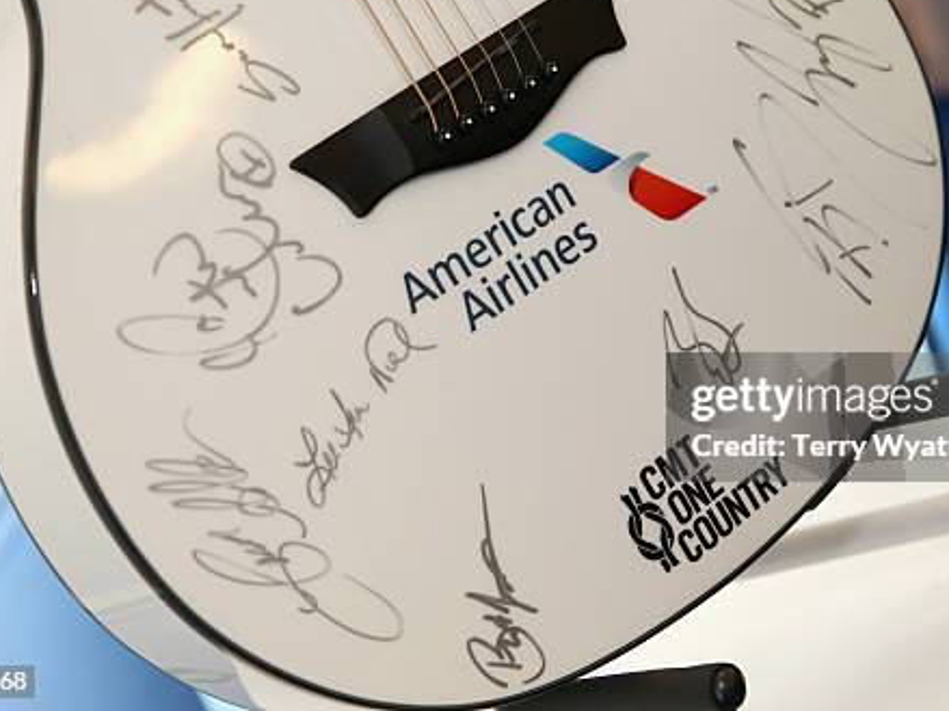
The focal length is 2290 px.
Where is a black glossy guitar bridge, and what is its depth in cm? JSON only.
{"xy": [472, 98], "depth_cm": 95.7}
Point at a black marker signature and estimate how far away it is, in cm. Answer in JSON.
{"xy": [803, 117], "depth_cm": 103.7}
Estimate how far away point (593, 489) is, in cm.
93.9
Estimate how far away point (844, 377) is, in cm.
102.2
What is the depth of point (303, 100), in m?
0.924
